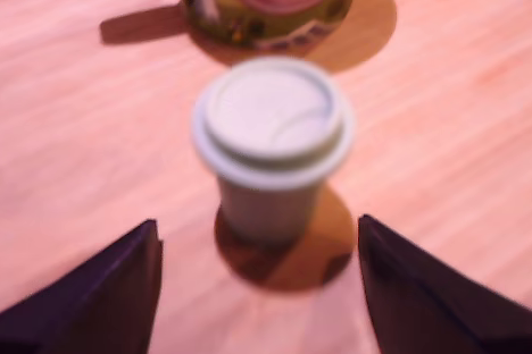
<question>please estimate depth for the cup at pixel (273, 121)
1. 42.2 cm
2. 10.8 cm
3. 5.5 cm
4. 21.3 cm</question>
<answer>2</answer>
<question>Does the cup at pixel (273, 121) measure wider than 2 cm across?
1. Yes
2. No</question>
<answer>1</answer>
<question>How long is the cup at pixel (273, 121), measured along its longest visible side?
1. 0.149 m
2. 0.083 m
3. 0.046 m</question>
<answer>3</answer>
